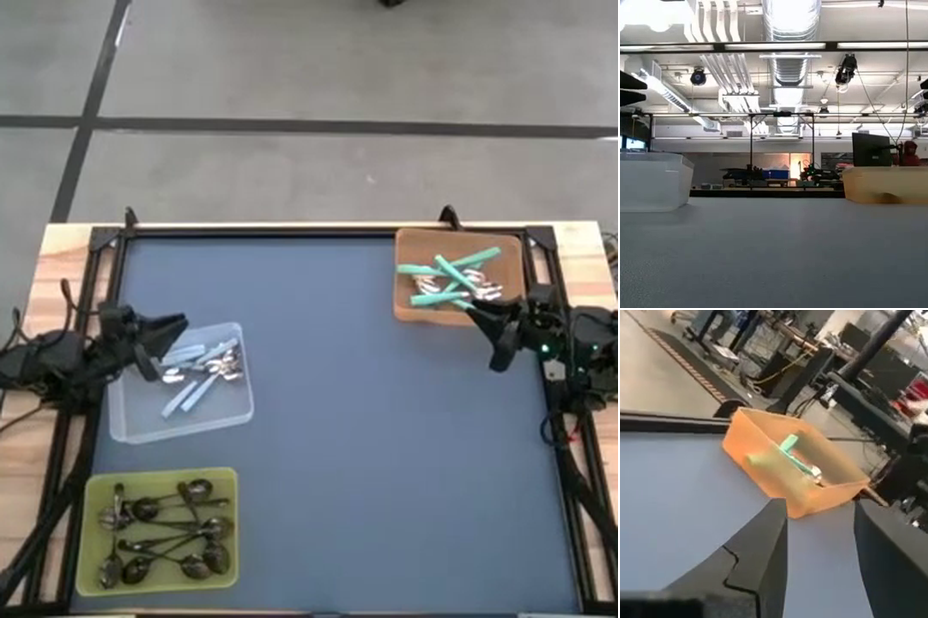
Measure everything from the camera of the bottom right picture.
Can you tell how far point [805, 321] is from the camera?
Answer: about 15.8 feet
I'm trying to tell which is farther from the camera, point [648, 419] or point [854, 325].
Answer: point [854, 325]
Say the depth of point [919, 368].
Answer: about 11.3 feet
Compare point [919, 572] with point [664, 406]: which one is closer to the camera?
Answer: point [919, 572]
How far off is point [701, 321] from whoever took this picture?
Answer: about 15.0 feet
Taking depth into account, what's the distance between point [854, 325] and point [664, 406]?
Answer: about 9.6 feet
